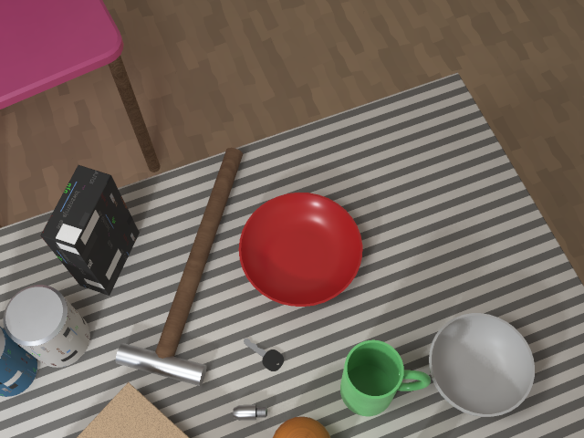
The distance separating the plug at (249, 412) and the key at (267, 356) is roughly 7.7 cm.
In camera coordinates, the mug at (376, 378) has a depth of 92.8 cm.
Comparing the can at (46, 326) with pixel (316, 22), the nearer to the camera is the can at (46, 326).
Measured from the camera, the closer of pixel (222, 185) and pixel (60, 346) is pixel (60, 346).
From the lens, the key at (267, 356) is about 94.2 cm away.
